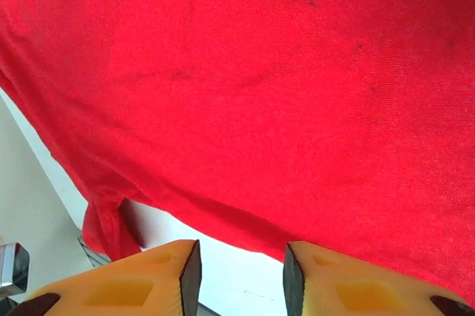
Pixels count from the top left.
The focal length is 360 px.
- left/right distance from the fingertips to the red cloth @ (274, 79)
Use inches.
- Right 0.6 in.
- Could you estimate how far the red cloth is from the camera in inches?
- 6.6 in.
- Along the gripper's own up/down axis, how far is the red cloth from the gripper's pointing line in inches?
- Up 0.7 in.
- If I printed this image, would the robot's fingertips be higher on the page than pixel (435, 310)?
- Yes.
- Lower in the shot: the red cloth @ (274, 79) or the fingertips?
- The fingertips.
